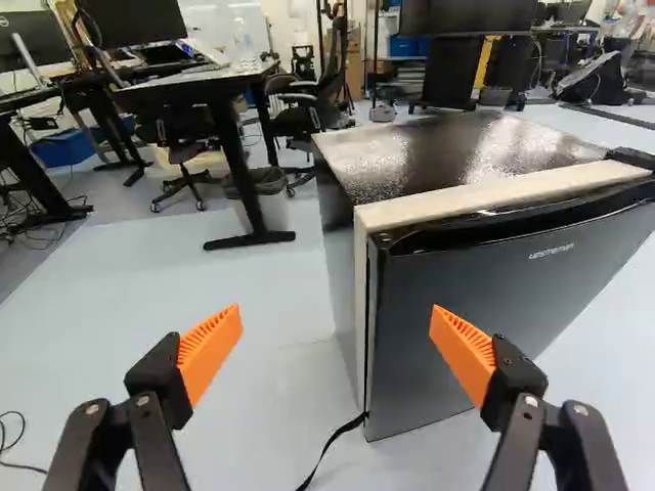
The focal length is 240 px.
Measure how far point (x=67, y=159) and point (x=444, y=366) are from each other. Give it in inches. Straight line: 176.3 inches.
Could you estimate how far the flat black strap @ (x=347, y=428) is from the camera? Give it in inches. Close to 26.8 inches.
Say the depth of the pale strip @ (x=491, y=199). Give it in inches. I'd say 11.5 inches.
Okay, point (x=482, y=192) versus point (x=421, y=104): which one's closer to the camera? Point (x=482, y=192) is the nearer one.
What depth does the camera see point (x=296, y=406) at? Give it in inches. Point (x=296, y=406) sits about 32.2 inches away.
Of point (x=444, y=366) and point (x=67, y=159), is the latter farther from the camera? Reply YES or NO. YES
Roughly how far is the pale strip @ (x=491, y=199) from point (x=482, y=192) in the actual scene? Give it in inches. Looks like 0.7 inches.
